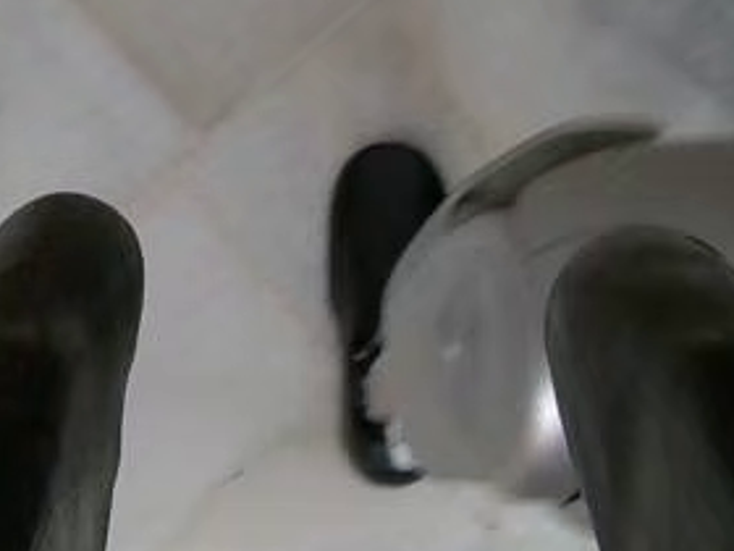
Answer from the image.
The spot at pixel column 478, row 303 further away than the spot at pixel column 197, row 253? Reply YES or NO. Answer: NO.
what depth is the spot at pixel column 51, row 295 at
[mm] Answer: The camera is 84 millimeters from the spot at pixel column 51, row 295.
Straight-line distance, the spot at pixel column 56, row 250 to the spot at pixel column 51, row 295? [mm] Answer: Estimated: 8 millimeters.
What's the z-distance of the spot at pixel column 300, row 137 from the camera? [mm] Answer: Roughly 611 millimeters.
